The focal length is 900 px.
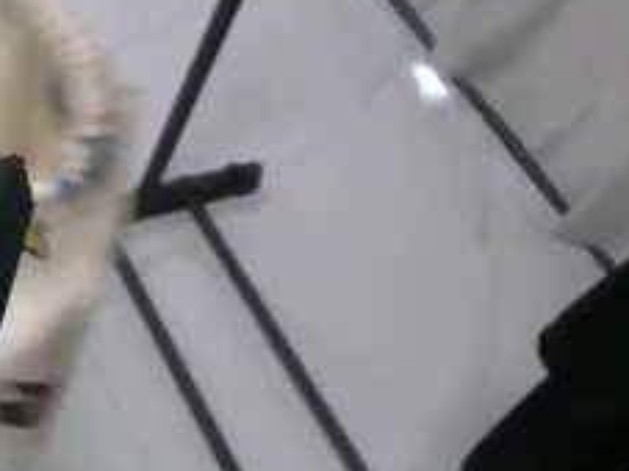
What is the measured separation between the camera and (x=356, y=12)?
1716 millimetres

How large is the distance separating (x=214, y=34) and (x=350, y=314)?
48.1 centimetres

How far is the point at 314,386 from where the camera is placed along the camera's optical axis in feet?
3.917

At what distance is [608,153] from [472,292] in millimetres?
356

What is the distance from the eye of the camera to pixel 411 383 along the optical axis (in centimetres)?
127.0

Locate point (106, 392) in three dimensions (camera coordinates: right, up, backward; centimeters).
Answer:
(-24.6, -18.5, -106.7)

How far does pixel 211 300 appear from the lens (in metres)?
1.205

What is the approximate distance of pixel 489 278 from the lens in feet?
4.766

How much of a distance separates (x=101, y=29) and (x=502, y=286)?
2.498 ft

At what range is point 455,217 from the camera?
1503mm

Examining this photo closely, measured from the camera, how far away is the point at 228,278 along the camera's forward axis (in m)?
1.234

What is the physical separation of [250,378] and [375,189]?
1.428 feet

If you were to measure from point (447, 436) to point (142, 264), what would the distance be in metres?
0.475

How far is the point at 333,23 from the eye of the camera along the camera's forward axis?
1.664 metres

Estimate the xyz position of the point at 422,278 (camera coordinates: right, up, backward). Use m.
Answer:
(0.166, -0.065, -1.391)

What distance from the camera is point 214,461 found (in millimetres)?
1077

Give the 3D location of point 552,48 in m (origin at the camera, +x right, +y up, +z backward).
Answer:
(0.418, 0.329, -1.573)

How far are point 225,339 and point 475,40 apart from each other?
778 millimetres
